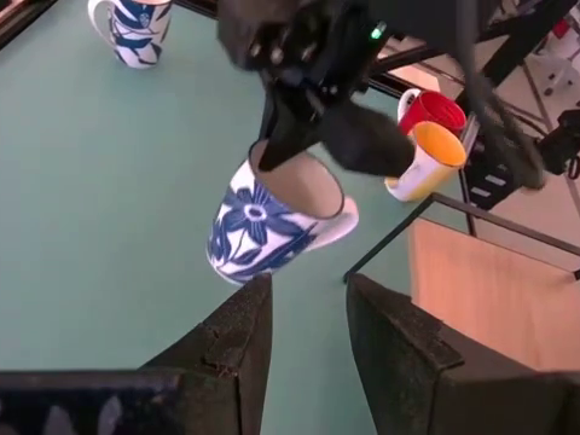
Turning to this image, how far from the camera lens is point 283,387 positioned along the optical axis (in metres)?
0.395

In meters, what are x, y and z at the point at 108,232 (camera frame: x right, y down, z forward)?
(-0.199, 0.017, 0.418)

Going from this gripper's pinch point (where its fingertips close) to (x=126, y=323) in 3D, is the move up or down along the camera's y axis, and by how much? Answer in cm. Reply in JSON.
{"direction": "down", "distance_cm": 8.3}

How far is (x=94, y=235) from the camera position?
0.412 metres

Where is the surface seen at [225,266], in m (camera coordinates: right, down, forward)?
(-0.054, 0.040, 0.321)

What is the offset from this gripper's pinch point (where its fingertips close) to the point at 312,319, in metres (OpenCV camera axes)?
(0.019, 0.097, 0.341)

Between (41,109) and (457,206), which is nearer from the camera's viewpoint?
(457,206)

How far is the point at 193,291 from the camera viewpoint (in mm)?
418

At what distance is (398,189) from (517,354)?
0.315m

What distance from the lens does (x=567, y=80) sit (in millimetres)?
3750

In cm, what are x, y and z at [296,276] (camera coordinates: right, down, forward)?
(0.7, 7.1, 47.6)

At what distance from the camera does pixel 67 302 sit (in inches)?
14.32

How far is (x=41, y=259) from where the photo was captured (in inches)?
14.86

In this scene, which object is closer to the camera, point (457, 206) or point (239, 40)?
point (239, 40)

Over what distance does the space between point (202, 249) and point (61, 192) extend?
168 millimetres

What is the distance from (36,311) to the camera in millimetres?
351

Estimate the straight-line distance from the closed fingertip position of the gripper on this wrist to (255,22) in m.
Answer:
0.160

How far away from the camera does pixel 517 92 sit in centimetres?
338.1

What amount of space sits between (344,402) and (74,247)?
32.6cm

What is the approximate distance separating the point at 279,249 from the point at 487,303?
0.202m

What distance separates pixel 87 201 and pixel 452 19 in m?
0.400

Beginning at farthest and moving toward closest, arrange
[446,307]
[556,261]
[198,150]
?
[198,150]
[556,261]
[446,307]

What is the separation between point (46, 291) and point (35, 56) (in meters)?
0.350

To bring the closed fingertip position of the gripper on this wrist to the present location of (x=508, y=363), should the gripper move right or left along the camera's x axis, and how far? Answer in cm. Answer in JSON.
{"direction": "right", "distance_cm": 2.8}

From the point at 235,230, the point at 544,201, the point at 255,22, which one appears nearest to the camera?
the point at 255,22

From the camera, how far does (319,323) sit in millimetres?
451

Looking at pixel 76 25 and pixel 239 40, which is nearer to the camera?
pixel 239 40
